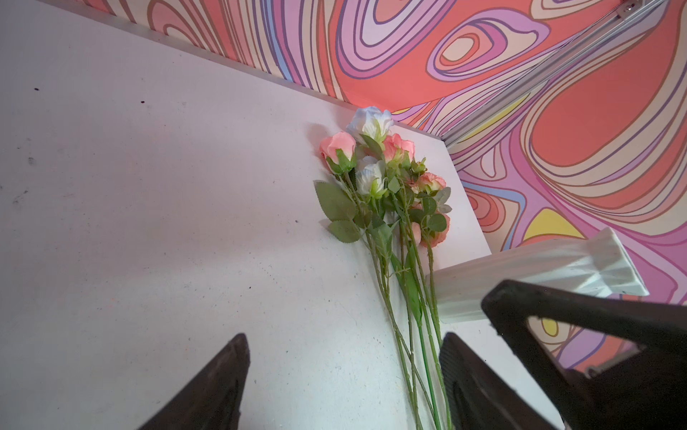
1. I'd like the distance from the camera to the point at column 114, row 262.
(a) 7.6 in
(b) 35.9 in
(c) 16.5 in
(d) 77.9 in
(a) 7.6 in
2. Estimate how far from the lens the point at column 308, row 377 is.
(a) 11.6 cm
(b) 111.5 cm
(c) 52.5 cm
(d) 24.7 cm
(d) 24.7 cm
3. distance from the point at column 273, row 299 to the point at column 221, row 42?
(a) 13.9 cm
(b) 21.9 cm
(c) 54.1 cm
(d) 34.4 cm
(d) 34.4 cm
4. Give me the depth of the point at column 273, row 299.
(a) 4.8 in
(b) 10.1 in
(b) 10.1 in
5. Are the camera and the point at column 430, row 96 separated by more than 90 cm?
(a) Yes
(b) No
(b) No
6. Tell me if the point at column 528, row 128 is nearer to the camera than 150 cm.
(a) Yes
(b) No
(a) Yes
